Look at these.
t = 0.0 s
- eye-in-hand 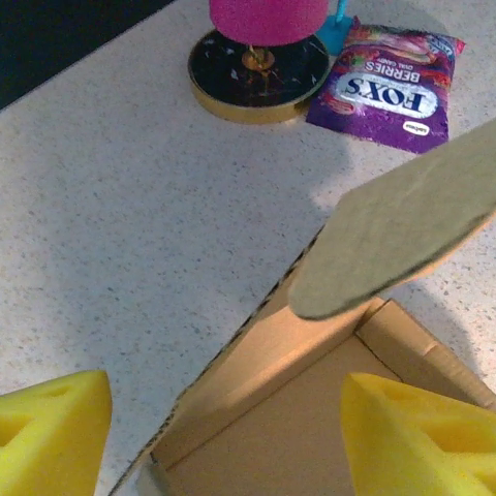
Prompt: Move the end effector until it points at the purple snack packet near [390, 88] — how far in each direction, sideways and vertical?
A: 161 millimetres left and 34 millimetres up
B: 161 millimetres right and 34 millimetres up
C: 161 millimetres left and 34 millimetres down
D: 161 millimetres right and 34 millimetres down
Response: B

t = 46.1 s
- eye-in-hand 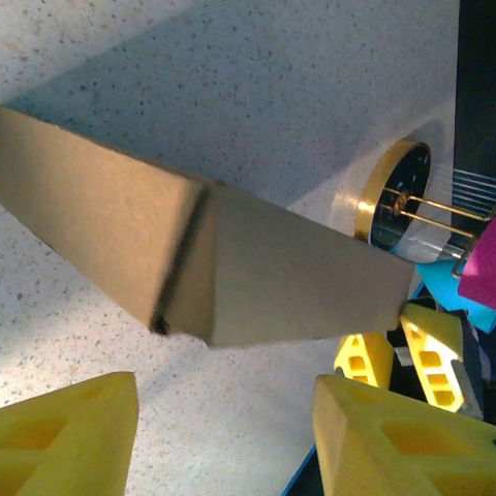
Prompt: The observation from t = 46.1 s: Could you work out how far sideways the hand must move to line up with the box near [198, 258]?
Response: 7 millimetres left

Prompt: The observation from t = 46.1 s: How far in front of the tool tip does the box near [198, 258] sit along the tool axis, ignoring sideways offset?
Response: 20 millimetres

